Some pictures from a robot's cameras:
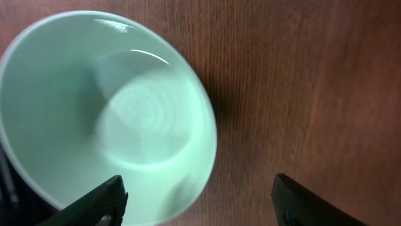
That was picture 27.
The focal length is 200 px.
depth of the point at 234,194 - 161 mm
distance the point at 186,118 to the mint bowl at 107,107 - 58 mm
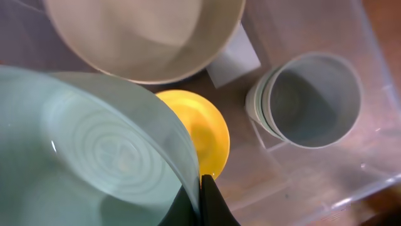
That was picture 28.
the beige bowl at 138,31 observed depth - 260 mm
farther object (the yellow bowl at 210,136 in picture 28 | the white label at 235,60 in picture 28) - the white label
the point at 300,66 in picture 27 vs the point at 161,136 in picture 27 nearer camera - the point at 300,66 in picture 27
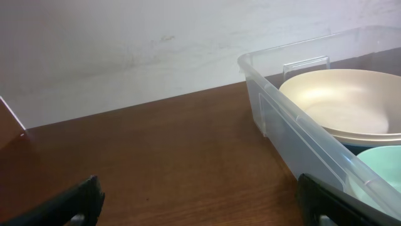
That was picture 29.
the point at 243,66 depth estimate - 353 mm
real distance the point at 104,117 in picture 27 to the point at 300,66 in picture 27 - 139 mm
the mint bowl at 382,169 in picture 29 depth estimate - 218 mm
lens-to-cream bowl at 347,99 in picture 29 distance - 374 mm
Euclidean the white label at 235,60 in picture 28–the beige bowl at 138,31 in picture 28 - 134 mm
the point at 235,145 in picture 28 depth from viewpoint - 295 mm
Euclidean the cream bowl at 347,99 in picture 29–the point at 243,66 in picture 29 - 208 mm
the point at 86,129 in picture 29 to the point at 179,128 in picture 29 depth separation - 93 mm
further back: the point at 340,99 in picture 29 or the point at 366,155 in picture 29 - the point at 340,99 in picture 29
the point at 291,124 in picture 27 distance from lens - 140 mm
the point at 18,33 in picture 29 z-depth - 526 mm
